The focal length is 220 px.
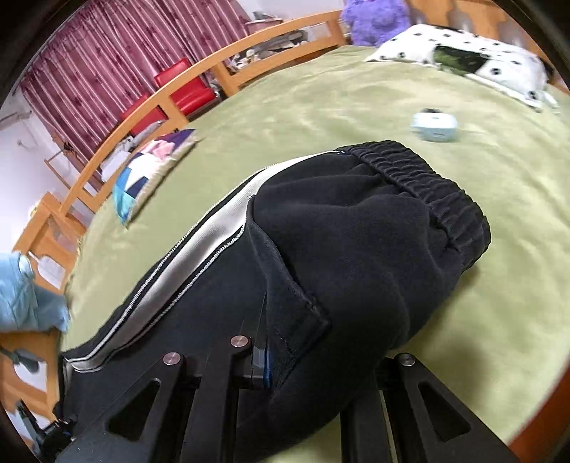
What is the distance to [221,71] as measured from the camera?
72.4cm

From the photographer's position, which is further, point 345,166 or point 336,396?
point 345,166

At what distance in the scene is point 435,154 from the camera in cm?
22.1

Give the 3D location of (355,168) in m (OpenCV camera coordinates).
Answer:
(0.054, -0.060, 0.165)

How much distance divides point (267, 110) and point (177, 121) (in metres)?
0.543

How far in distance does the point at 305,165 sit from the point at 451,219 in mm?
131

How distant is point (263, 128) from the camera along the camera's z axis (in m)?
0.464

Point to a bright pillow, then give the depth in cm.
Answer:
(149, 171), 52.4 cm

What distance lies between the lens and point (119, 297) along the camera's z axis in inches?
13.51

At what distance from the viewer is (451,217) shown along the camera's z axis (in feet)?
0.360

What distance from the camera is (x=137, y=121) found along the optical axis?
0.697m

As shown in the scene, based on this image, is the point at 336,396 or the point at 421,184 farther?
the point at 421,184

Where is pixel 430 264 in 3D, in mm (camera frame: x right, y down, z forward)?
(69, 11, 91)

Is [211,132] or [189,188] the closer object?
[189,188]

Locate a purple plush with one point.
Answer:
(374, 15)

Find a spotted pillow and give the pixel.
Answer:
(445, 46)

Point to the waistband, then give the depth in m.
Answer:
(420, 177), 0.130 m

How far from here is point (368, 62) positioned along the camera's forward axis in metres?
0.564

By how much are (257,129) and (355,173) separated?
1.331 feet

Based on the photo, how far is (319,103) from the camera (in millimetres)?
435

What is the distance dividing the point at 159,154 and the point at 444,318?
2.406 ft
